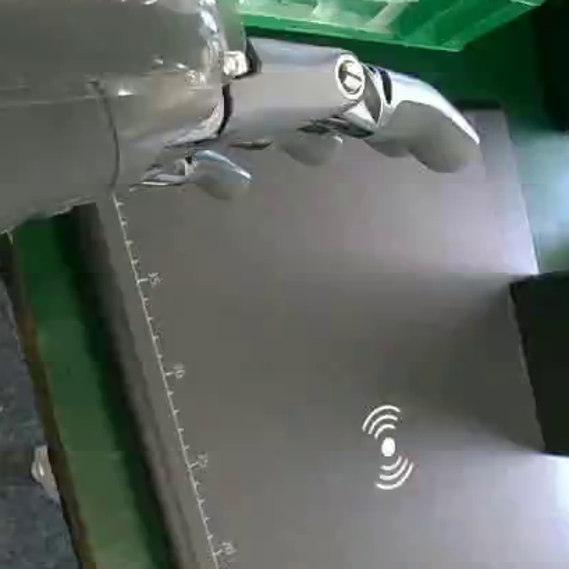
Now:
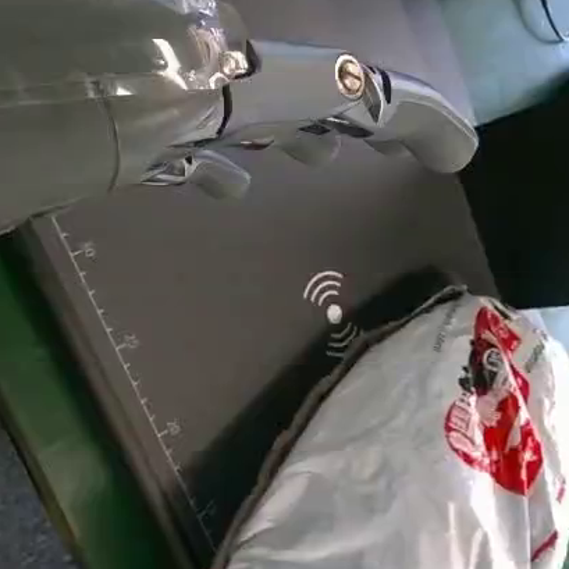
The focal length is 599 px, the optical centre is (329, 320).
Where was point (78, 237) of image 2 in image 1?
[172, 357]
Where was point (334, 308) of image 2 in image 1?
[388, 441]
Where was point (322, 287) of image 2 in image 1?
[379, 420]
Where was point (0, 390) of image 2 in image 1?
[73, 488]
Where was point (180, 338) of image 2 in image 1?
[246, 460]
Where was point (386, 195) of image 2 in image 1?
[448, 334]
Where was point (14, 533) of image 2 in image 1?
out of view
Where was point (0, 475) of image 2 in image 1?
[13, 524]
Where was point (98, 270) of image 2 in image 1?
[184, 389]
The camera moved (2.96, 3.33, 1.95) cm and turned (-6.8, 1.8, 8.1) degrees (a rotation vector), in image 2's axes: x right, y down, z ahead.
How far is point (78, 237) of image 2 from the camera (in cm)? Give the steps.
In image 1: (172, 357)
Lens distortion: small
Corrected for the turn = (172, 357) rotated by (6.8, -1.8, -8.1) degrees = (154, 309)
Disparity in x = 154 − 78 = 76 px
Pixels from centre = 154 − 329 = -175 px
Depth = (focal length × move right − pixels from centre × move ahead) ÷ disparity = (599 × 2.96 − (-175) × 1.95) ÷ 76 = (1773.04 − (-341.25)) ÷ 76 = 2114.29 ÷ 76 = 27.8 cm
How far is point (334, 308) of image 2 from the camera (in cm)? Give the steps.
In image 1: (388, 441)
Lens distortion: small
Corrected for the turn = (388, 441) rotated by (6.8, -1.8, -8.1) degrees = (379, 360)
Disparity in y = 360 − 308 = 52 px
Pixels from centre = 360 − 320 = 40 px
Depth = (focal length × move down − pixels from centre × move ahead) ÷ disparity = (599 × 3.33 − 40 × 1.95) ÷ 52 = (1994.67 − 78) ÷ 52 = 1916.67 ÷ 52 = 36.9 cm
